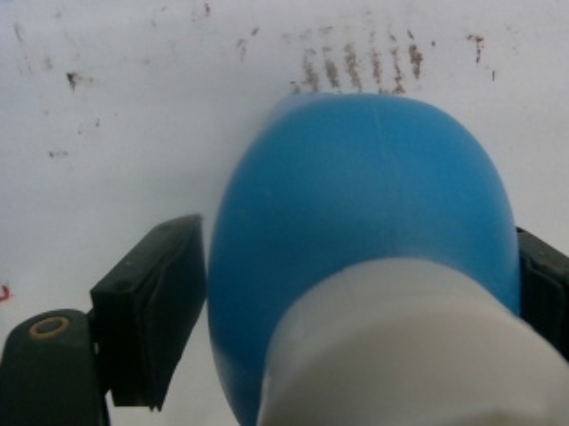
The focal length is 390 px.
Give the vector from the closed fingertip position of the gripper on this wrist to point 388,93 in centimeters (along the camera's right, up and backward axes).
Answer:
(4.3, 7.2, -9.4)

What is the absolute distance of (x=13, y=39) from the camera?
19.9 centimetres

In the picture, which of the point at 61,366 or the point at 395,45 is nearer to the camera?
the point at 61,366

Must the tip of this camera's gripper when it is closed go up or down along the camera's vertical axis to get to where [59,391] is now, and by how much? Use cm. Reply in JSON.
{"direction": "down", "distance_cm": 1.8}

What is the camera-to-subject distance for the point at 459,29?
0.651 ft

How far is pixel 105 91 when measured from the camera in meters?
0.20

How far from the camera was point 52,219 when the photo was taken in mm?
223

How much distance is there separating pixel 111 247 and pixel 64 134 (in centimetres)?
6.8

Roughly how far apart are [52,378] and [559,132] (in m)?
0.26

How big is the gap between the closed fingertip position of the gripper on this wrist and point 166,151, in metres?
0.13

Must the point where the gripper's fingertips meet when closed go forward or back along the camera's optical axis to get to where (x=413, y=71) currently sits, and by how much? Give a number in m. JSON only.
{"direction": "forward", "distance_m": 0.091}

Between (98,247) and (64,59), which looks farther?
(98,247)

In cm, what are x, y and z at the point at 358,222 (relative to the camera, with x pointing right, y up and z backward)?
(1.4, -0.2, -7.3)

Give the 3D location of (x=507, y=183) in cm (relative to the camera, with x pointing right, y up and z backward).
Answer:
(13.0, 1.7, -22.0)

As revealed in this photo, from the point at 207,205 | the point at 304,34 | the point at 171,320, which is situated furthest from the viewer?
the point at 207,205

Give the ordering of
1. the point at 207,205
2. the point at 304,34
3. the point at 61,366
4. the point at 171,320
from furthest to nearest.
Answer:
the point at 207,205 → the point at 304,34 → the point at 171,320 → the point at 61,366

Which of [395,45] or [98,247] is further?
[98,247]

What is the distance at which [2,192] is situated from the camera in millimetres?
219

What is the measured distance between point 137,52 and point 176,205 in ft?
0.27

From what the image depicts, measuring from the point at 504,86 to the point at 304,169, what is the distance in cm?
18.3

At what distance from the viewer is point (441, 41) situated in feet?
0.66

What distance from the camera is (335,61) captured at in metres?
0.20

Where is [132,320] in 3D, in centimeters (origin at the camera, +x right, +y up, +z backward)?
(-2.8, -2.0, -7.1)

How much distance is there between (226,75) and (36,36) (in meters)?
0.10

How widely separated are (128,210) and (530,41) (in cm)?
23.8

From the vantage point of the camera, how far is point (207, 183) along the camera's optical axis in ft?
0.72

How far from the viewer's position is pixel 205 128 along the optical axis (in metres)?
0.21
